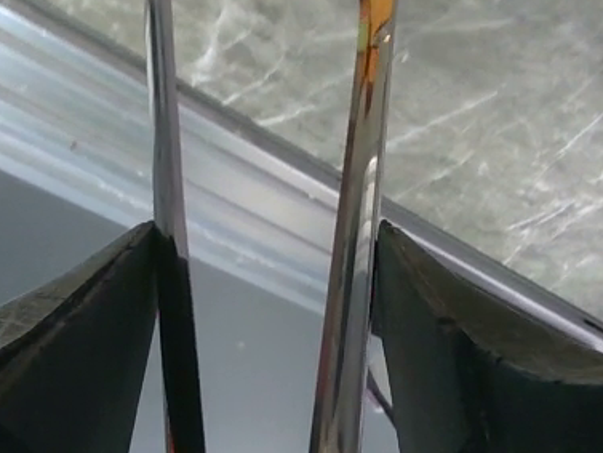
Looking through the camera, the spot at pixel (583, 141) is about 34.4 centimetres away.
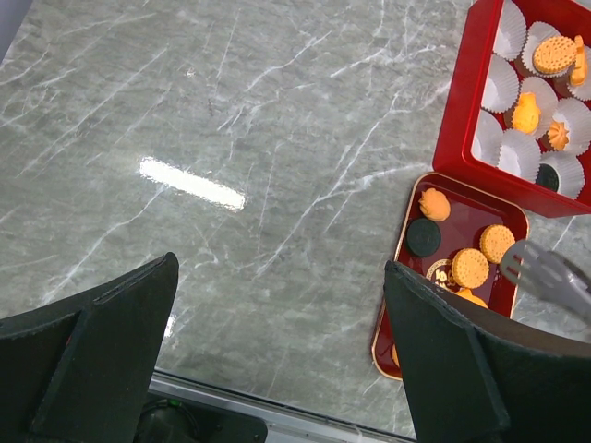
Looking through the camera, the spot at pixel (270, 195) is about 39.6 centimetres away.
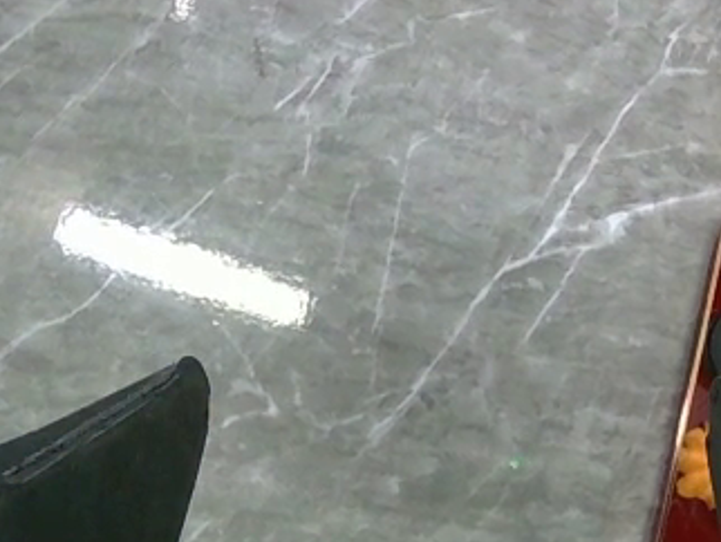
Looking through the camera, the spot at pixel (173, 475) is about 14.0 centimetres away.
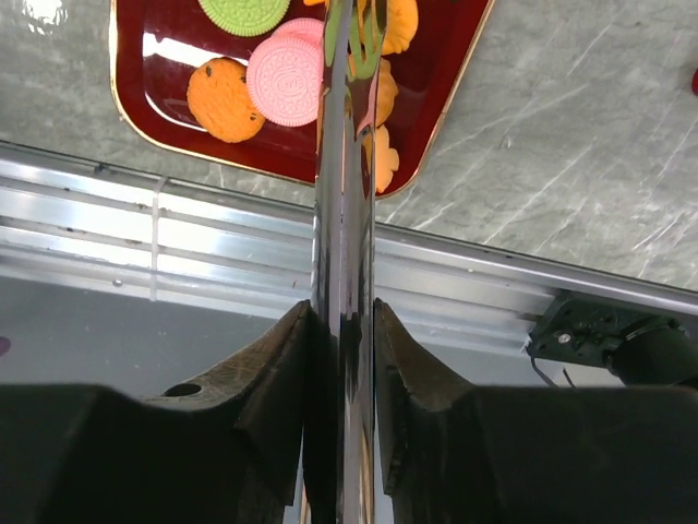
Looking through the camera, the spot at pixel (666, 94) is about 25.4 centimetres away.
